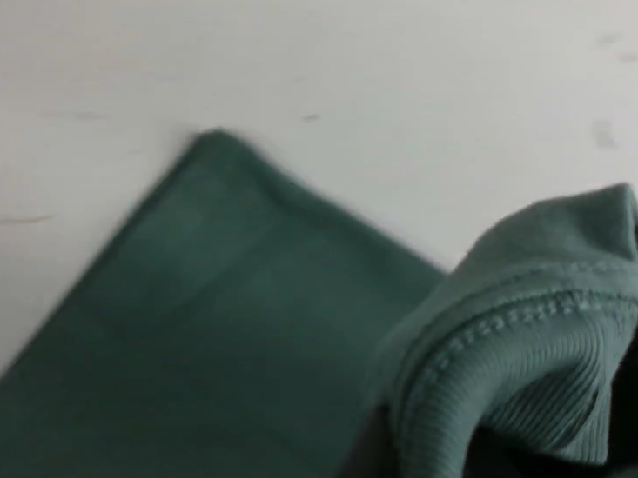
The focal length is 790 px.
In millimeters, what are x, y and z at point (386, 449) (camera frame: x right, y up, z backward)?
(8, -27, -98)

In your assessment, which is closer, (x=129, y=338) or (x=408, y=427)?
(x=408, y=427)

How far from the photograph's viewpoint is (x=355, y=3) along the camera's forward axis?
466 millimetres

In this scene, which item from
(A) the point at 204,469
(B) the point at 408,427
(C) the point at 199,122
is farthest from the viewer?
(C) the point at 199,122

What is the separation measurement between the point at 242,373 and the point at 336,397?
0.147 feet

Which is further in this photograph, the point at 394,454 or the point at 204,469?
the point at 204,469

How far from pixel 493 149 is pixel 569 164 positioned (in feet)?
0.137

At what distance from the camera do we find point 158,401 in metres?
0.363

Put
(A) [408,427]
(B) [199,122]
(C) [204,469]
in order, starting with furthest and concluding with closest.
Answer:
(B) [199,122]
(C) [204,469]
(A) [408,427]

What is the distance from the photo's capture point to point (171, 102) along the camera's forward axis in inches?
17.22

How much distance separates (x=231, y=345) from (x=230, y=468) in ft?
0.185

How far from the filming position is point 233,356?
372 millimetres

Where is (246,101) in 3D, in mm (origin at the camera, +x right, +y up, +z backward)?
(-39, 75, -437)

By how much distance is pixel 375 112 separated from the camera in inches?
16.95

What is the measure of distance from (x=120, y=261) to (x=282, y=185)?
0.087 m

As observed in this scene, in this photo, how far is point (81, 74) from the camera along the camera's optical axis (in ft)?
1.472

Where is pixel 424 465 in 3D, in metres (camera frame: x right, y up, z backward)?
(0.012, -0.026, -0.091)

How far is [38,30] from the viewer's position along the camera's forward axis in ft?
1.526

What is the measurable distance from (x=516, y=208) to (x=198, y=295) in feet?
0.544

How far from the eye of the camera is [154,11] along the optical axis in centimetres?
46.7

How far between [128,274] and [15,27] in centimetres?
17.3

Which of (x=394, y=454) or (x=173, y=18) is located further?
(x=173, y=18)

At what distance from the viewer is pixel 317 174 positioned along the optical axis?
1.355 ft
